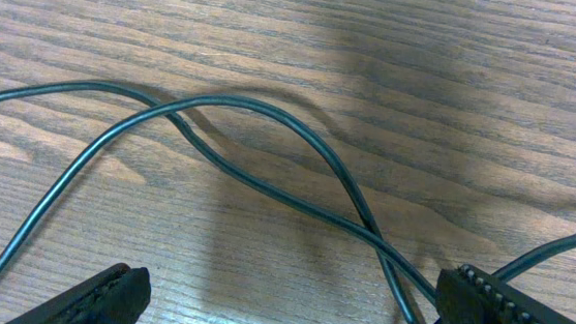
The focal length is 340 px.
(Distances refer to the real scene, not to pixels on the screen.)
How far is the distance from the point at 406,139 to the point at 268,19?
0.09 meters

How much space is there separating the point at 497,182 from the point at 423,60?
66 millimetres

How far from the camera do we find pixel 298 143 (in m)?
0.16

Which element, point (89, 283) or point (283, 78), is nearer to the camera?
point (89, 283)

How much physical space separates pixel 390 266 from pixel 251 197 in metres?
0.07

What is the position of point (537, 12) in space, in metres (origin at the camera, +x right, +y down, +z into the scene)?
(0.121, -0.072, 0.159)

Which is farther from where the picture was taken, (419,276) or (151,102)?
(151,102)

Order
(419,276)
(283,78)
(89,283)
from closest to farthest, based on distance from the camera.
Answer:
(89,283)
(419,276)
(283,78)

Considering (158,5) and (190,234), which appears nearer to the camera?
(190,234)

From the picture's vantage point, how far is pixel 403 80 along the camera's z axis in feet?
0.52

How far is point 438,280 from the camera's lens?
0.10 m

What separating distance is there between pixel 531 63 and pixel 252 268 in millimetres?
160

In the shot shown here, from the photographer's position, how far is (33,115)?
16.9cm

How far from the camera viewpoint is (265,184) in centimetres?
15.3

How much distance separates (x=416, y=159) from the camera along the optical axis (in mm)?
151

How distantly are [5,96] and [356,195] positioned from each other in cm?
18.0

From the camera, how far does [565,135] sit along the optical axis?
148 mm

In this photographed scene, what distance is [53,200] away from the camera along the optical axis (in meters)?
0.16

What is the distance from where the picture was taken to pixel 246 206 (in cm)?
15.3

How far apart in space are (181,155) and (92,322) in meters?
0.10

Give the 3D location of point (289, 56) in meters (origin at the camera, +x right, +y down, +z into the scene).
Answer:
(0.001, -0.051, 0.165)

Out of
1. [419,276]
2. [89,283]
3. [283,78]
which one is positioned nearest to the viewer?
[89,283]

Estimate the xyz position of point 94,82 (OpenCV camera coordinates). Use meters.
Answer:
(-0.096, -0.039, 0.168)
